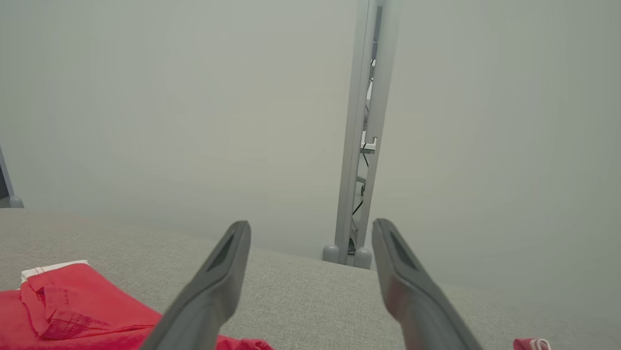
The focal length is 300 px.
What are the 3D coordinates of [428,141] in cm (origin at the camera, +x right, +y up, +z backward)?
(23.2, 6.6, -61.0)

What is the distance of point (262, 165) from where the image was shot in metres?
0.692

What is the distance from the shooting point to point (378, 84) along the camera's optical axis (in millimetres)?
606

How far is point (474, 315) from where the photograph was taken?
12.77 inches

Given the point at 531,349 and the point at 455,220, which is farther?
the point at 455,220

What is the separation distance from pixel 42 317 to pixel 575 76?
30.77 inches

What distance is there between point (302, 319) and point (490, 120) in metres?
0.508

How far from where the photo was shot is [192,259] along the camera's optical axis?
1.278 feet

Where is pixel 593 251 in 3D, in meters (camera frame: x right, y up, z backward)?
(0.566, -0.152, -0.584)

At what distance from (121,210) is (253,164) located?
412mm

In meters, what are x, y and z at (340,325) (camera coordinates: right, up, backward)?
(0.029, -0.147, -0.284)

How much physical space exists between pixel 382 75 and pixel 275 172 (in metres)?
0.299

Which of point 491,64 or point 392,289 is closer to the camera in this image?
point 392,289

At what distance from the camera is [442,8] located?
55.0 centimetres

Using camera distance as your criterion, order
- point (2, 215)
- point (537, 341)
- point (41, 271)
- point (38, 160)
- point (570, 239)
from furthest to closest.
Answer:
1. point (38, 160)
2. point (570, 239)
3. point (2, 215)
4. point (41, 271)
5. point (537, 341)

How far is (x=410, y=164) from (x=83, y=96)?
2.551 ft

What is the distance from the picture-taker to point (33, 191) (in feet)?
2.795

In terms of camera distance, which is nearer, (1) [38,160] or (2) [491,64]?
(2) [491,64]

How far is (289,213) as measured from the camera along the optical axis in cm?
71.0

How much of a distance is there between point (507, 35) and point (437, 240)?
40.4 centimetres

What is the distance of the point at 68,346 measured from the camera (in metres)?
0.197

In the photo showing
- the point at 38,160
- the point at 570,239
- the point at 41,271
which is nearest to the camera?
the point at 41,271

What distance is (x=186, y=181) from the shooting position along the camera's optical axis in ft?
2.429
